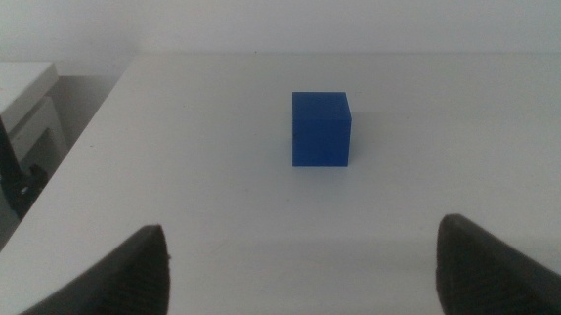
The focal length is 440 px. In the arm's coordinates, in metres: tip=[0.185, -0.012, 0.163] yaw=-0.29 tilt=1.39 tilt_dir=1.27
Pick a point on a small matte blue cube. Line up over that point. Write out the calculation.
Small matte blue cube: pixel (321, 129)
Going straight down, the gripper lands: below the picture
Gap right in the picture: about 0.026 m
Gap up in the picture: about 0.235 m
Picture right, in the arm's axes = (cos(yaw), sin(yaw)) = (cos(-0.29), sin(-0.29)) = (0.958, -0.286)
Picture up, in the arm's axes = (-sin(yaw), cos(yaw)) = (0.286, 0.958)
Move = gap right * picture right + gap up * picture up = 0.026 * (0.958, -0.286) + 0.235 * (0.286, 0.958) = (0.092, 0.218) m
Goal = tip + move = (0.185, -0.012) + (0.092, 0.218) = (0.277, 0.206) m
Length of the move = sqrt(0.092^2 + 0.218^2) = 0.237 m
Already lined up (within 0.02 m)? 0.237 >= 0.02, so no
